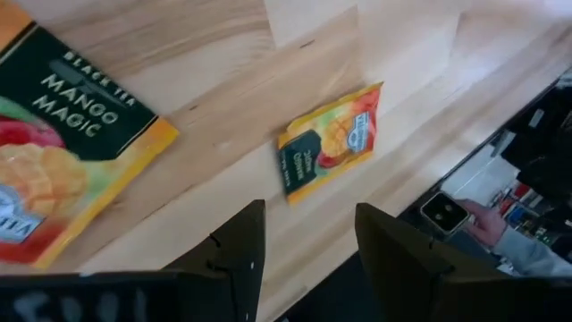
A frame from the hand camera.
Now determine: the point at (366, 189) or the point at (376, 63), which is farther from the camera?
the point at (366, 189)
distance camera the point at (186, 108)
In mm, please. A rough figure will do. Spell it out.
one hundred twenty-two millimetres
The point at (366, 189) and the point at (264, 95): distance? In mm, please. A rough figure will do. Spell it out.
one hundred sixty-three millimetres
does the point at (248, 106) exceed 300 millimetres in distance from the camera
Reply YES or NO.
NO
